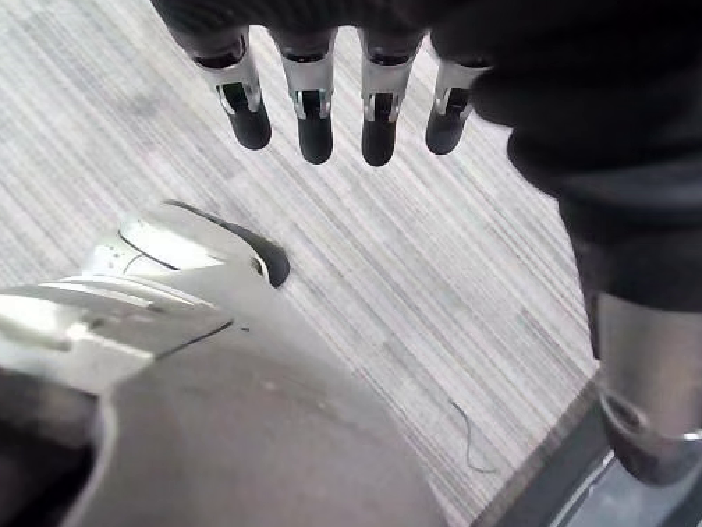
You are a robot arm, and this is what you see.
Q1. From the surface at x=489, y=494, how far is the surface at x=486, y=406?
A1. about 11.5 cm

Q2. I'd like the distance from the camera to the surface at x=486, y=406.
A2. about 60.7 cm

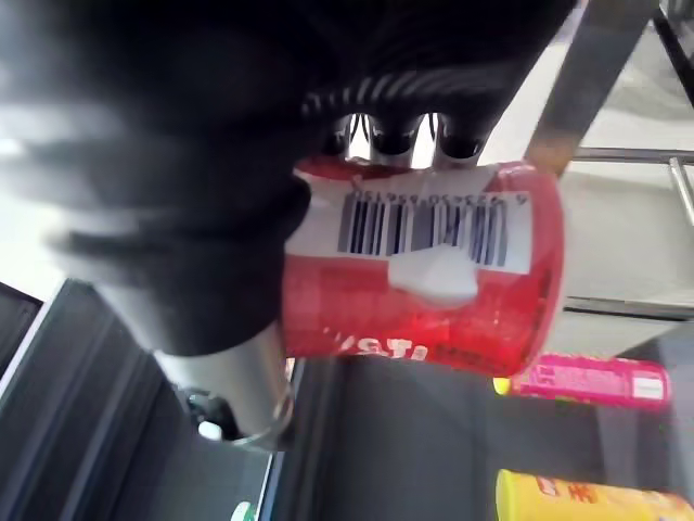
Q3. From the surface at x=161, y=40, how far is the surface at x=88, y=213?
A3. about 2.6 cm

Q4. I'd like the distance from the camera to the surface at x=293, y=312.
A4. about 8.6 cm

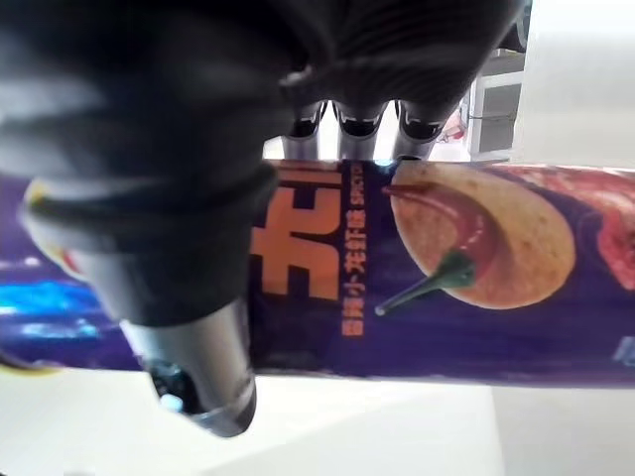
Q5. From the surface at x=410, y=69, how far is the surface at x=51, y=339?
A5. about 12.0 cm

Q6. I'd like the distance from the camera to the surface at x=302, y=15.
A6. about 4.6 cm

